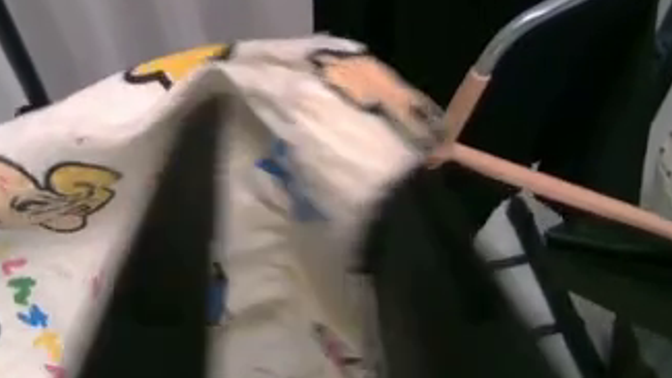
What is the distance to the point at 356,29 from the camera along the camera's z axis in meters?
0.738

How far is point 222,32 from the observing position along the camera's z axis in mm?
1417

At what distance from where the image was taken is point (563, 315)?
131.9cm

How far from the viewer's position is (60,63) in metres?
1.387

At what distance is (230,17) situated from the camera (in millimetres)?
1395

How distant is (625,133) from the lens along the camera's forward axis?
62.8 centimetres

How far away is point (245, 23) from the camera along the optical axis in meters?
1.418

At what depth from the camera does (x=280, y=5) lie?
1.404m
